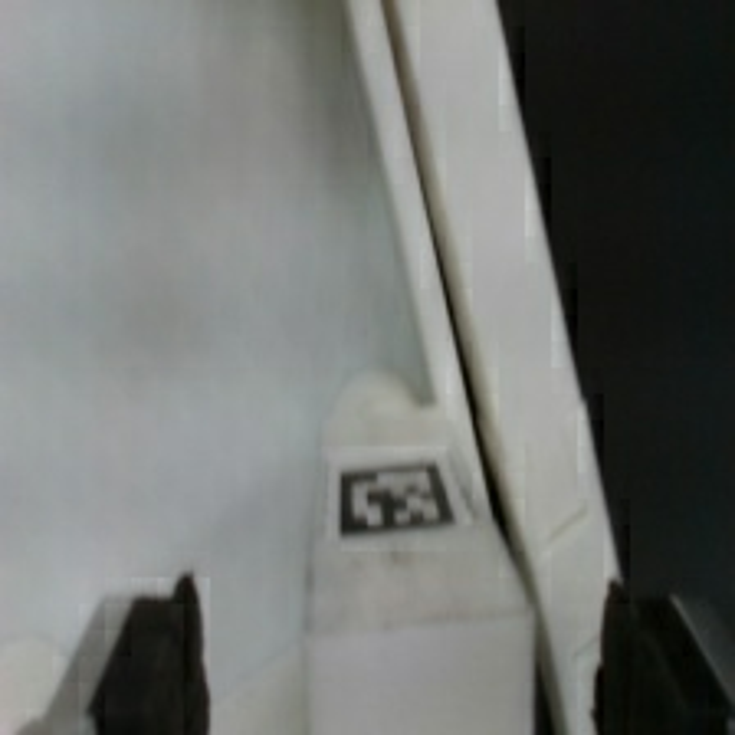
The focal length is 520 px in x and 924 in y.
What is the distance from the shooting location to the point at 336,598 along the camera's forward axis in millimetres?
71

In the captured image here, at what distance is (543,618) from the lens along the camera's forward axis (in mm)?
138

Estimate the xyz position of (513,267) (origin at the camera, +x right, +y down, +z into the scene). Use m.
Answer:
(0.034, -0.013, 0.125)

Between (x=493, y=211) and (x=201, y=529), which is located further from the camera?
(x=201, y=529)

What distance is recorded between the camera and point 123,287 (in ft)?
0.471

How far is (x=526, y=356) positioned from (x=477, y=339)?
0.012m

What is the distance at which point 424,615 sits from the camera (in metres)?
0.067

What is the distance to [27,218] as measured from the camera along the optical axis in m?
0.141

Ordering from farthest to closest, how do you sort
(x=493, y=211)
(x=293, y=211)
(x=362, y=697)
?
(x=293, y=211) > (x=493, y=211) > (x=362, y=697)

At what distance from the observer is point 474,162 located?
0.121 m

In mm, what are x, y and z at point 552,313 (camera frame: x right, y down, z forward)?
(44, -7, 127)

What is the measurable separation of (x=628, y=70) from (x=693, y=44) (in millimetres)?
20

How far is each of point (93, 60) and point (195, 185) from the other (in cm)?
3.1

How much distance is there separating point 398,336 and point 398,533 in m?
0.071

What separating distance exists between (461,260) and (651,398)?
7.7 centimetres

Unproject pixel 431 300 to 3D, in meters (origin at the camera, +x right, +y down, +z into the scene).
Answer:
(0.014, -0.008, 0.122)

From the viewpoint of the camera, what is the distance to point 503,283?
12.5cm

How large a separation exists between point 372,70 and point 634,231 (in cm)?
8.8

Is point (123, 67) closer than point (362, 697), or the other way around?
point (362, 697)

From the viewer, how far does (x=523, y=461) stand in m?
0.132

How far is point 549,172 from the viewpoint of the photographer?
0.150 meters

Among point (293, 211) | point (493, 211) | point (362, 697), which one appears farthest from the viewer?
point (293, 211)

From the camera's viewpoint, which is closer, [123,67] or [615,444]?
[123,67]
